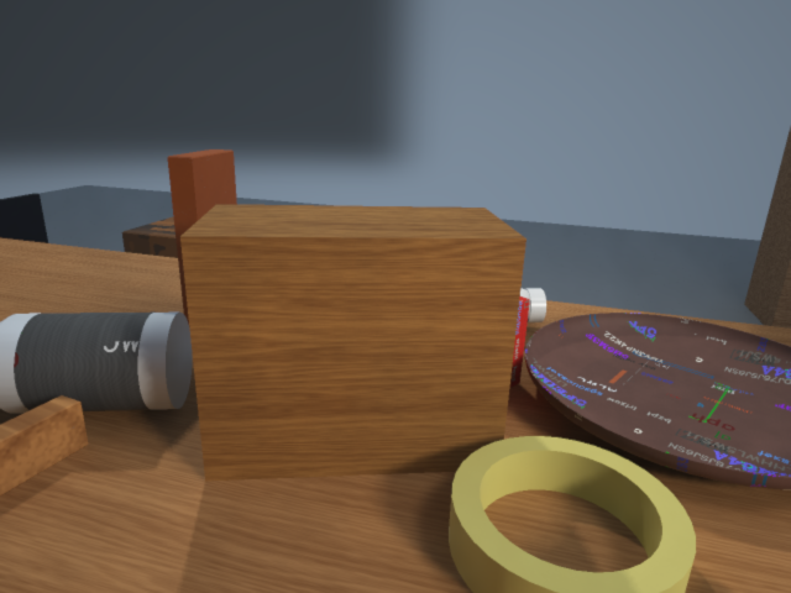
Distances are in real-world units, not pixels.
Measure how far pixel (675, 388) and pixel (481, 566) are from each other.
about 24.0 centimetres
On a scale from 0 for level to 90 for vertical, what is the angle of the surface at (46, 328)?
about 22°
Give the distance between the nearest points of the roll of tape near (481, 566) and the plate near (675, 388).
about 1.7 centimetres
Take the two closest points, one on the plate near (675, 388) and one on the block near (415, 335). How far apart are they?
about 3.6 centimetres
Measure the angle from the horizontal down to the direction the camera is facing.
about 20°
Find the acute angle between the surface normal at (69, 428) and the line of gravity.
about 90°
